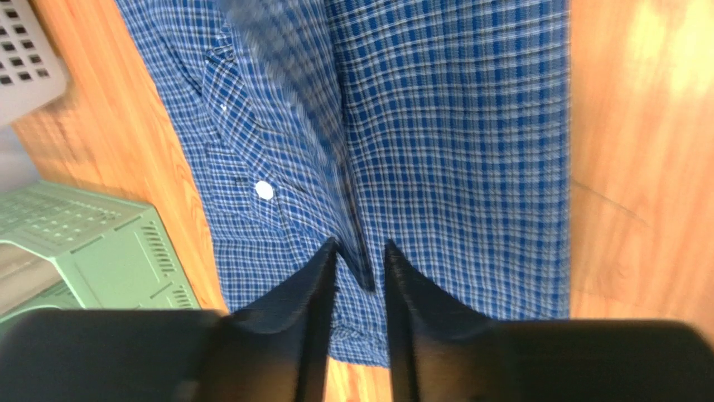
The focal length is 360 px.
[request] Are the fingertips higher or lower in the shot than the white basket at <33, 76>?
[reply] lower
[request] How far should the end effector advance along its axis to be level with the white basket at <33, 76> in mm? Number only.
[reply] 174
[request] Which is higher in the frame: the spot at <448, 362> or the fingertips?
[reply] the fingertips
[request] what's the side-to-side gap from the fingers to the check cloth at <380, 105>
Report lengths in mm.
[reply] right 9
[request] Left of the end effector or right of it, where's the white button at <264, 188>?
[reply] left
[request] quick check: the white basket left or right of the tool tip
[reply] left
